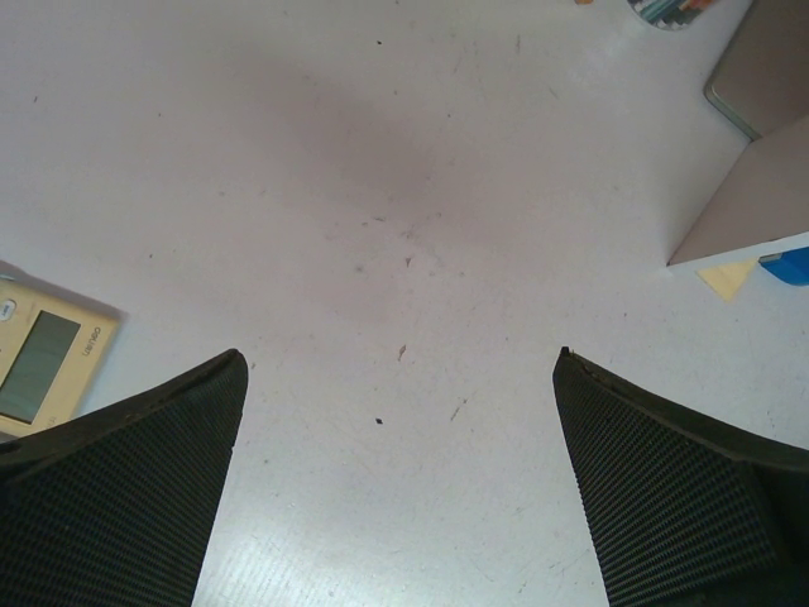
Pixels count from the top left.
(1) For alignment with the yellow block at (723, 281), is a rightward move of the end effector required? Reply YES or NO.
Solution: YES
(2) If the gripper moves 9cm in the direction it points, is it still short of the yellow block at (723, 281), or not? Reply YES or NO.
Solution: YES
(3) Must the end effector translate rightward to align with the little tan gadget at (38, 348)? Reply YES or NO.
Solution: NO
